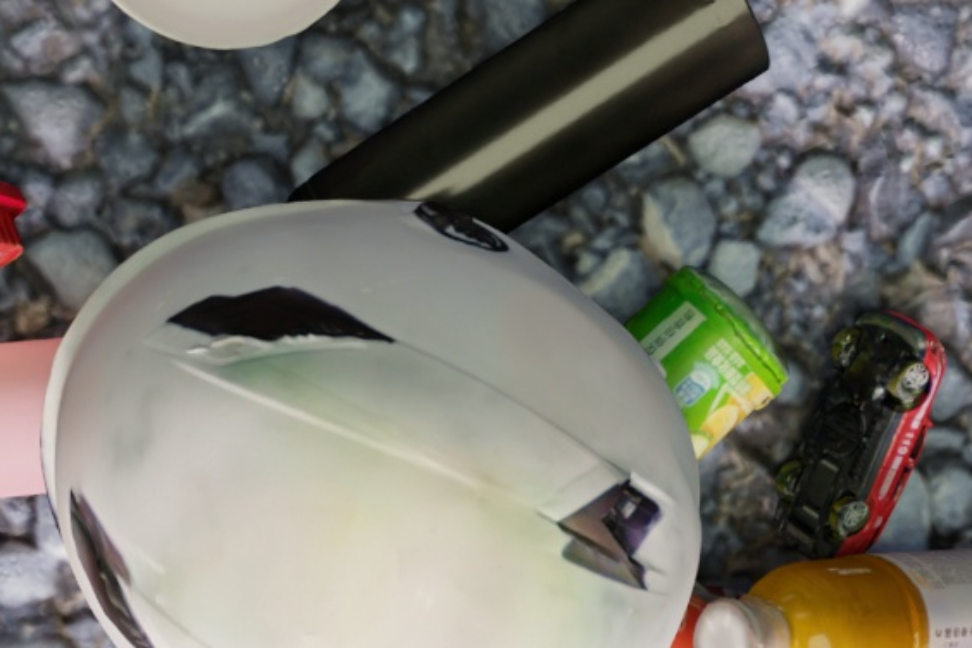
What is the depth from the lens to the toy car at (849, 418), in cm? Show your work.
Edge pixels: (909, 319), (810, 558)
Real size across the line of sight ≈ 12.0 cm
Apparent size = sqrt((909 - 810)^2 + (558 - 319)^2) = 259 px
Focal length ≈ 1580 px
Depth = focal length * real size / apparent size = 1580 * 12.0 / 259 = 73.2 cm
